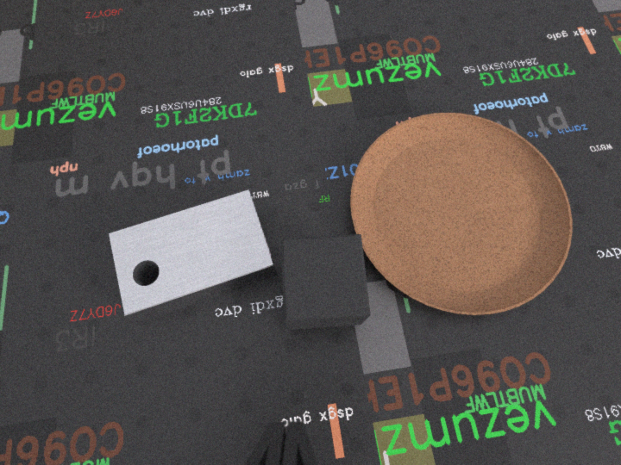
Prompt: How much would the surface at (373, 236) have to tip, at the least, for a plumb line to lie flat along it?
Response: about 69 degrees

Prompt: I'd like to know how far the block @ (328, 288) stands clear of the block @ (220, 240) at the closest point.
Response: about 0.5 cm

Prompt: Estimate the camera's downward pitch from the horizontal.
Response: about 70 degrees

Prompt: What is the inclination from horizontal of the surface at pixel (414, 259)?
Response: about 0 degrees

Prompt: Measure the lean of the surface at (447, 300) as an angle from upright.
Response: about 65 degrees

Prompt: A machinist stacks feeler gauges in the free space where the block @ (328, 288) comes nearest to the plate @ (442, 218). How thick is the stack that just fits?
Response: about 0.5 cm

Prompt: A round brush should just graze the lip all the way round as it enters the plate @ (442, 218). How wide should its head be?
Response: about 13.4 cm

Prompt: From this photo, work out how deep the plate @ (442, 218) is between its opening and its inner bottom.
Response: about 0.8 cm

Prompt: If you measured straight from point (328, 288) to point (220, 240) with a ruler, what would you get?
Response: about 7.0 cm

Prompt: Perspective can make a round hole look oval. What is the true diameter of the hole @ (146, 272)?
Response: about 1.5 cm

